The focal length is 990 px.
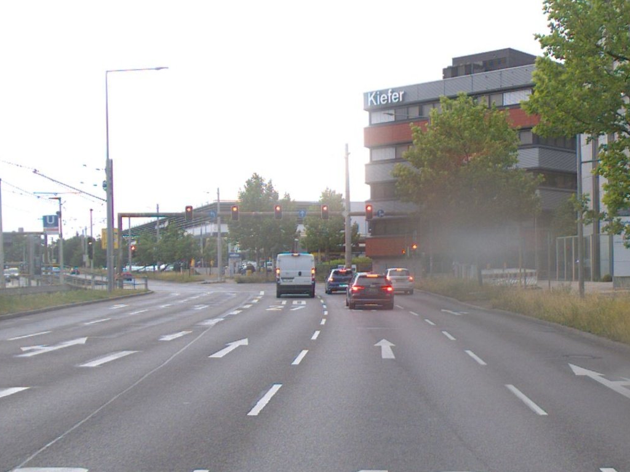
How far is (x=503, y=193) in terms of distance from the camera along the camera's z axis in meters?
49.3

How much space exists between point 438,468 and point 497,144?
139 feet

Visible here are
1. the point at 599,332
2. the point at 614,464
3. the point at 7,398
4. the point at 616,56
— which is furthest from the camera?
the point at 616,56

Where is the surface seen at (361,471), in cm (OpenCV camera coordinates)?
(37, 180, 792)

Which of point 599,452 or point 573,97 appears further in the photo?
point 573,97

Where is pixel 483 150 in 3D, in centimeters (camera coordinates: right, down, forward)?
(880, -427, 5157)

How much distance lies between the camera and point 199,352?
65.1 ft

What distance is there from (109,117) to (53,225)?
21.9 ft

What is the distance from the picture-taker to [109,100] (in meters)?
53.4

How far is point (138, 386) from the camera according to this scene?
549 inches

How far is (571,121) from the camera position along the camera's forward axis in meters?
24.0

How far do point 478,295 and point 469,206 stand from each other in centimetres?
515

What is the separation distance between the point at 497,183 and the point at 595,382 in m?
35.0

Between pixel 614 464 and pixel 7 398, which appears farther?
pixel 7 398

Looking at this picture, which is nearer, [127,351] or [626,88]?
[127,351]

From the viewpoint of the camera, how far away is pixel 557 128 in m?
24.8

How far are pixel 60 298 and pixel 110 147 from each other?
11.6m

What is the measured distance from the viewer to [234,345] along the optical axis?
21614 millimetres

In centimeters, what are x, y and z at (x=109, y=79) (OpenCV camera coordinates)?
(-1059, -774, 5340)

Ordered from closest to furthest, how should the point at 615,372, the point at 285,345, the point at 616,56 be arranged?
the point at 615,372 < the point at 285,345 < the point at 616,56

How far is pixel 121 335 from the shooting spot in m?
24.8

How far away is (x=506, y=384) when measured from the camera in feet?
46.4

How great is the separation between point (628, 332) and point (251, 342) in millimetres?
8353
